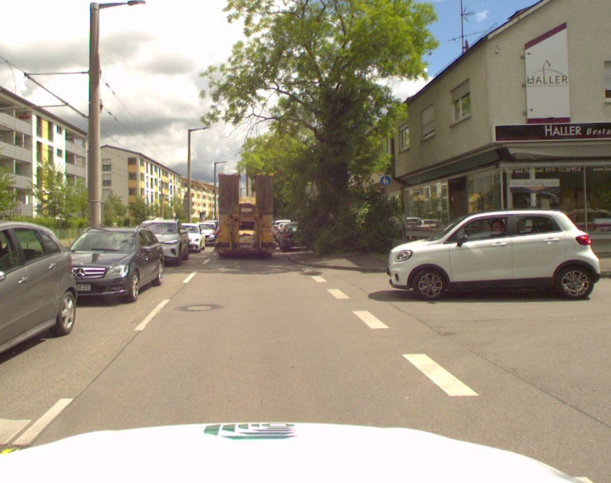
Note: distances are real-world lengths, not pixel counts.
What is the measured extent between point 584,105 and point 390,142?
12.1 m

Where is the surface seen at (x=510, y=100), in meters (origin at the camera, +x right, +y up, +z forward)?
(5.94, 4.17, 17.22)

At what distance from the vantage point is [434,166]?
911 inches

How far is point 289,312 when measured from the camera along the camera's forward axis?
9524 millimetres

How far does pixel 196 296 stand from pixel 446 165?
1323 cm

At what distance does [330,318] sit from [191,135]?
139 feet

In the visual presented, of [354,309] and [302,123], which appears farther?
[302,123]

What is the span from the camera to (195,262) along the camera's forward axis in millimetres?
21809

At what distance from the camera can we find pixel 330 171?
23221 millimetres

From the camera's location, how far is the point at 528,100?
17229mm

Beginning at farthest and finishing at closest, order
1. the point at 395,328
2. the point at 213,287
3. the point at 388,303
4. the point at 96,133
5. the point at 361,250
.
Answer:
the point at 361,250 → the point at 96,133 → the point at 213,287 → the point at 388,303 → the point at 395,328

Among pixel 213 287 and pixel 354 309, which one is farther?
pixel 213 287

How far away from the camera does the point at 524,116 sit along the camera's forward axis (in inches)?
679

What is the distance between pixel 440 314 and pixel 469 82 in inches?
469

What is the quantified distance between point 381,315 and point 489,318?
61.0 inches

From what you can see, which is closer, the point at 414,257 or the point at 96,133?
the point at 414,257

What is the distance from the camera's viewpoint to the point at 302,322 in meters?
8.43

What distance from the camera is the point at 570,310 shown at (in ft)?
30.0

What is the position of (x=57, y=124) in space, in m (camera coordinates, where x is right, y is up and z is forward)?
(-29.11, 13.37, 61.71)

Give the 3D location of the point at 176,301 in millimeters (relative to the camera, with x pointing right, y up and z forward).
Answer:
(-2603, -1162, 10859)

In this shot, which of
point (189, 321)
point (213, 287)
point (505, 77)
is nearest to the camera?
point (189, 321)

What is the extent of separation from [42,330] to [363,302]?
5622 mm

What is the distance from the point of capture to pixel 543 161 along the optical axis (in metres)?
17.4
